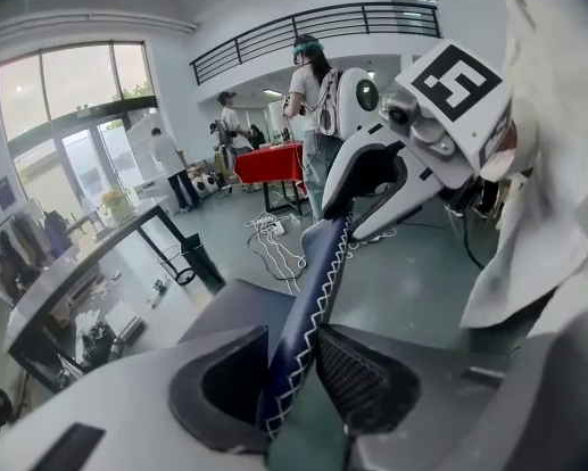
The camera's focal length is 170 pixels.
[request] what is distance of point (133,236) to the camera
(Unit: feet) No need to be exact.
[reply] Close to 8ft.
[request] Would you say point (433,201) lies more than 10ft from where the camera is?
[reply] no
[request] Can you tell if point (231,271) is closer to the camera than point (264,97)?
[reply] yes
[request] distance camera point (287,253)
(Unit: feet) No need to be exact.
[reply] Looks like 5ft.
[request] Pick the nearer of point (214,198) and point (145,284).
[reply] Point (145,284) is nearer.
